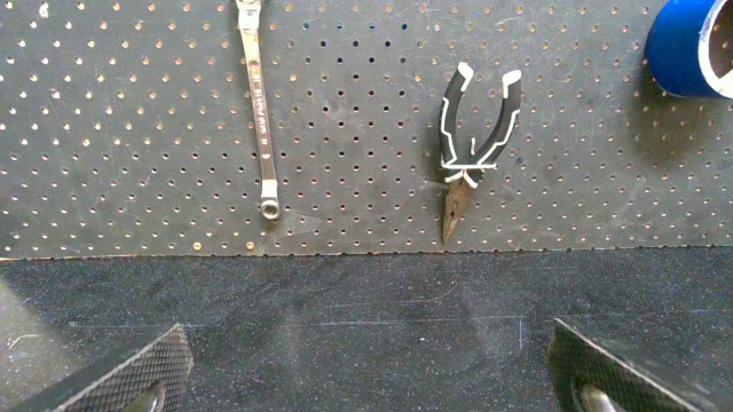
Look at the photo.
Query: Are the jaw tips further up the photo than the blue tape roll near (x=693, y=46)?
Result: no
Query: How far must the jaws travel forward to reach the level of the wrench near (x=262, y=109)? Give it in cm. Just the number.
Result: 23.9
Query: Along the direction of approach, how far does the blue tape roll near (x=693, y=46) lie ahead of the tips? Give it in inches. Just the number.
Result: 9.3
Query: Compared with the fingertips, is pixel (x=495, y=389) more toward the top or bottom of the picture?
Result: bottom
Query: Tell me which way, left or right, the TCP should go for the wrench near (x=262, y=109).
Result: left
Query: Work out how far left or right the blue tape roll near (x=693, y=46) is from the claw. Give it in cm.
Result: 22.8 to the right
